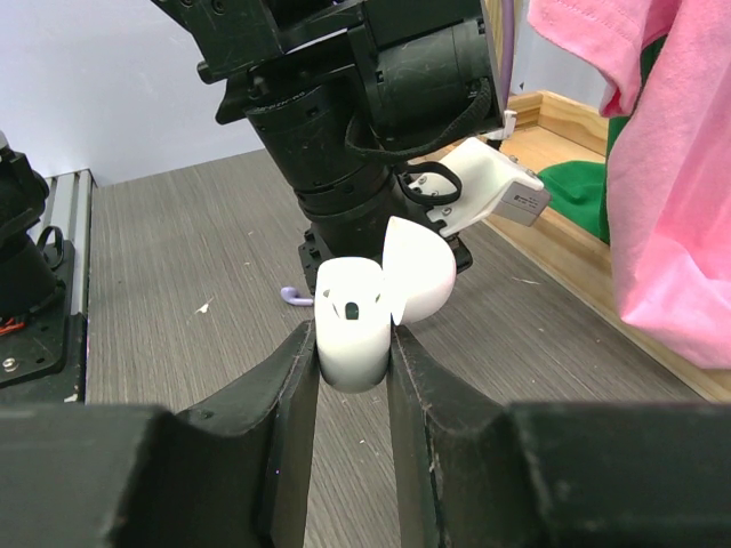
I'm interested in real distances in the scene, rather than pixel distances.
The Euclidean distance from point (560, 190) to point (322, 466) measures 15 in.
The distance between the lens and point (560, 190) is 19 in.
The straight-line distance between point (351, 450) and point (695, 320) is 9 in.
